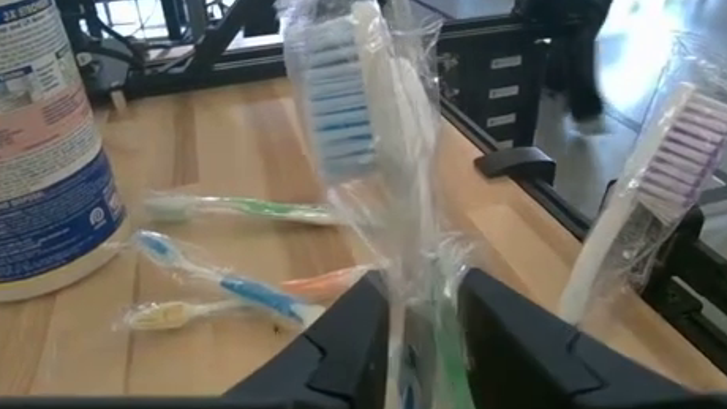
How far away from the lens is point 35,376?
264 mm

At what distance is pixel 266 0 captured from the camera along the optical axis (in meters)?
0.56

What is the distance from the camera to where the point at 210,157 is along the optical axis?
0.45 m

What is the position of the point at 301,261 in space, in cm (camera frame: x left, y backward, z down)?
(3.9, -32.7, 3.6)

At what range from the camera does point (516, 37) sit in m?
0.66

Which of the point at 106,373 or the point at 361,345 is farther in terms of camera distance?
the point at 106,373

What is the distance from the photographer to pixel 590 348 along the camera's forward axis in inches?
2.73

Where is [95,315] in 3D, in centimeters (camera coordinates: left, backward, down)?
(15.3, -29.9, 6.3)

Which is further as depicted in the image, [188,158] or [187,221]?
[188,158]

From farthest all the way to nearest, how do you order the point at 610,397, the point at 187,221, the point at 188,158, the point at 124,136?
the point at 124,136, the point at 188,158, the point at 187,221, the point at 610,397

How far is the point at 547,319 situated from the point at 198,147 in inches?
17.05

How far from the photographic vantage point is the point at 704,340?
0.841 ft

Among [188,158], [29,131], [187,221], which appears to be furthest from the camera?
[188,158]

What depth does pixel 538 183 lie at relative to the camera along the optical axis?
1.270ft

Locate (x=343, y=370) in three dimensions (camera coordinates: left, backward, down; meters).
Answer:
(0.002, -0.064, 0.020)

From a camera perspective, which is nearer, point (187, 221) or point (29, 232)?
point (29, 232)

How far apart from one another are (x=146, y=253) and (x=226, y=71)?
32.9 centimetres

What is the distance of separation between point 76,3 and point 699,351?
609 mm

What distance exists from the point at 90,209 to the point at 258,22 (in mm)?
359

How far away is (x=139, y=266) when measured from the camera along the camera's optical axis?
0.33 m

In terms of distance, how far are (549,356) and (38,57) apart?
290 millimetres

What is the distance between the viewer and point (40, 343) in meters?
0.28

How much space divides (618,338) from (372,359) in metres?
0.24
